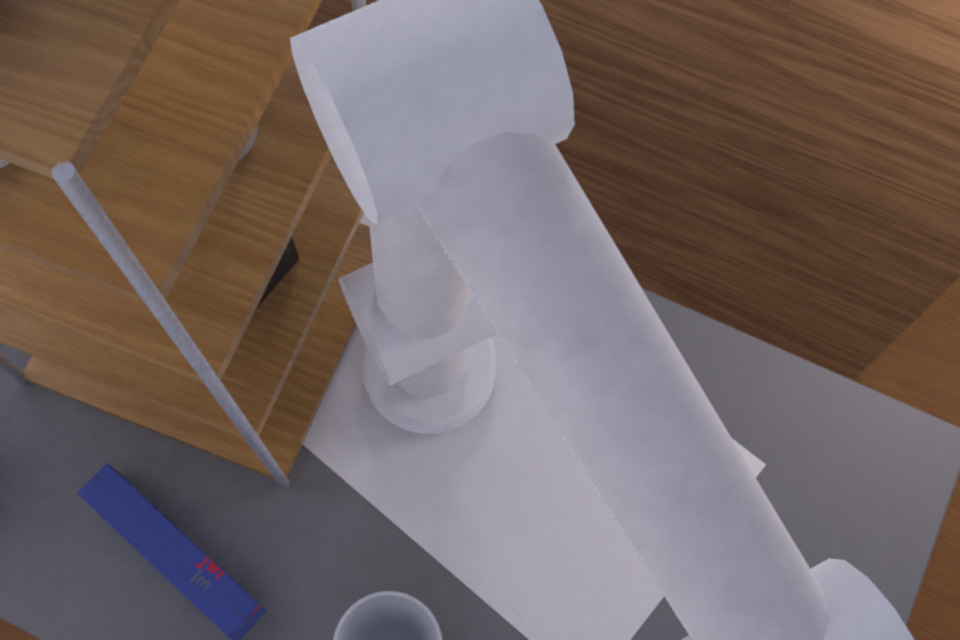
What's the camera depth reading for the spot at 134,491? Answer in a sentence.

It's 1020 millimetres away.

If I'm looking through this camera, how far away is the box near 172,552? Answer in a sentence.

The camera is 1001 millimetres from the box near 172,552.

I'd like to know which is nearer the camera: the spot at 338,6 or the spot at 129,402. Answer in a sentence.

The spot at 129,402 is closest.

depth check: the spot at 578,484 vs the spot at 103,153, which is farther
Answer in a sentence.

The spot at 578,484 sits farther back.

